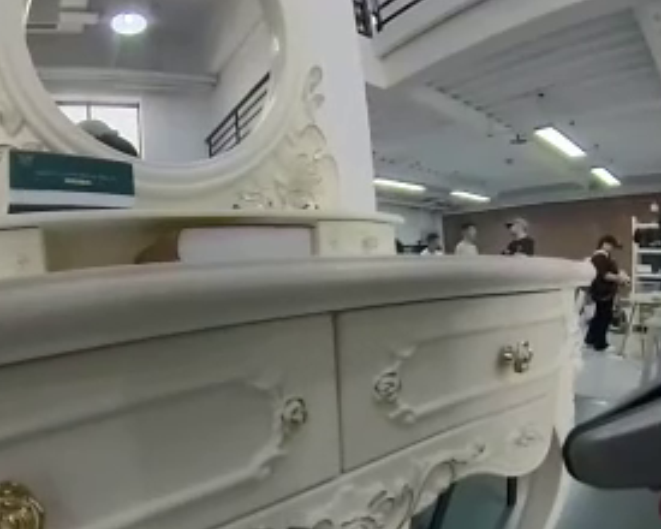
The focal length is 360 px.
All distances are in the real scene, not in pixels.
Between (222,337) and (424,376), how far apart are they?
0.690ft

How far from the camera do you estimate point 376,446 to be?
0.986 ft

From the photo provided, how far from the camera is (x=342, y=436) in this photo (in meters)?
0.28

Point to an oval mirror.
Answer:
(147, 30)

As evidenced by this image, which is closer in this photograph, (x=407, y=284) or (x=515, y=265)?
(x=407, y=284)

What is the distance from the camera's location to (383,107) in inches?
166.51

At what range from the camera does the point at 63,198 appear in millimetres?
439

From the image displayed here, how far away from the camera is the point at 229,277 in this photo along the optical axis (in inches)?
8.21

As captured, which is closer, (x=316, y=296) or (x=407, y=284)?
(x=316, y=296)

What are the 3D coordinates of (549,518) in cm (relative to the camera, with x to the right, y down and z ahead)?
(47.6, 48.7, 58.4)

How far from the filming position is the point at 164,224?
20.46 inches

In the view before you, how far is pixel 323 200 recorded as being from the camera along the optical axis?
75.7 cm

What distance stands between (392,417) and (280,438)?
121 mm

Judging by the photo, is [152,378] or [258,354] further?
[258,354]

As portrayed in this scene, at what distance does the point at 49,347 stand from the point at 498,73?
450.9 cm

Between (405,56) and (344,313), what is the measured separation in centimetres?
391.2

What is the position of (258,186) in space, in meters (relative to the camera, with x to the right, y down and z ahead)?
(-0.127, -0.144, 0.661)

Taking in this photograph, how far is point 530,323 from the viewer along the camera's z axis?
44.9 cm
